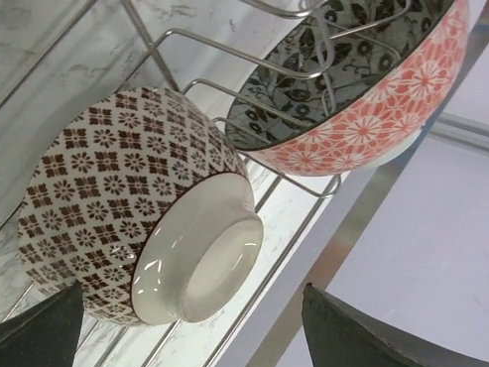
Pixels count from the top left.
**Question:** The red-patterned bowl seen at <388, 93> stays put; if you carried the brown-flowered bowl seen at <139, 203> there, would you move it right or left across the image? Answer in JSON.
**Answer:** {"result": "right"}

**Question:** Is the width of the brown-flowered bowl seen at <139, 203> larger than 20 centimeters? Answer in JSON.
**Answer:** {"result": false}

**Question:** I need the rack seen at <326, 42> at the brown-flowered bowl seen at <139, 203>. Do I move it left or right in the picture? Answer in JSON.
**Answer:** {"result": "left"}

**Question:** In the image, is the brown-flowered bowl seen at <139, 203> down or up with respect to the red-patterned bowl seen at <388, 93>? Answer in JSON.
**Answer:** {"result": "down"}

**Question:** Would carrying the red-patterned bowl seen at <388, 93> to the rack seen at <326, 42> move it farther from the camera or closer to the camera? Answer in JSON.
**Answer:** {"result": "farther"}

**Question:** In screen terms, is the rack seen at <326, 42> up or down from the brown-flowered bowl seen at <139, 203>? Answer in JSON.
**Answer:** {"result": "up"}

